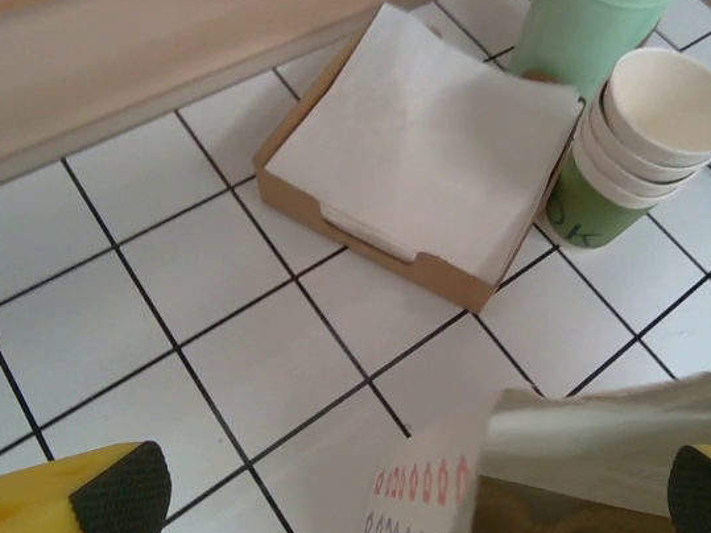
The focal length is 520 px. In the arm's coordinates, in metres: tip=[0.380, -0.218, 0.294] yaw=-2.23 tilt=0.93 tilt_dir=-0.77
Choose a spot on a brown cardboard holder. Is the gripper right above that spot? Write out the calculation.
Brown cardboard holder: at (430, 272)
Going straight down, the gripper lands at: (355, 519)
Error right in the picture ≈ 0.046 m
Error up in the picture ≈ 0.169 m
Picture right, in the arm's axes = (cos(yaw), sin(yaw)) = (cos(-2.23), sin(-2.23)) = (-0.612, -0.790)
Picture up, in the arm's axes = (-sin(yaw), cos(yaw)) = (0.790, -0.612)
Move = error right × picture right + error up × picture up = 0.046 × (-0.612, -0.790) + 0.169 × (0.790, -0.612) = (0.105, -0.140) m
Target = tip + move = (0.380, -0.218) + (0.105, -0.140) = (0.485, -0.358) m
Distance to move = √(0.105² + (-0.140)²) = 0.175 m
Lined up (within 0.02 m)? 0.175 ≥ 0.02, so no
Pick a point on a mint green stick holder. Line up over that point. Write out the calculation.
Mint green stick holder: at (591, 15)
Going straight down, the gripper lands at: (355, 519)
Error right in the picture ≈ 0.158 m
Error up in the picture ≈ 0.351 m
Picture right, in the arm's axes = (cos(yaw), sin(yaw)) = (cos(-2.23), sin(-2.23)) = (-0.612, -0.790)
Picture up, in the arm's axes = (-sin(yaw), cos(yaw)) = (0.790, -0.612)
Move = error right × picture right + error up × picture up = 0.158 × (-0.612, -0.790) + 0.351 × (0.790, -0.612) = (0.181, -0.340) m
Target = tip + move = (0.380, -0.218) + (0.181, -0.340) = (0.561, -0.558) m
Distance to move = √(0.181² + (-0.340)²) = 0.385 m
Lined up before moving (within 0.02 m)? 0.385 ≥ 0.02, so no
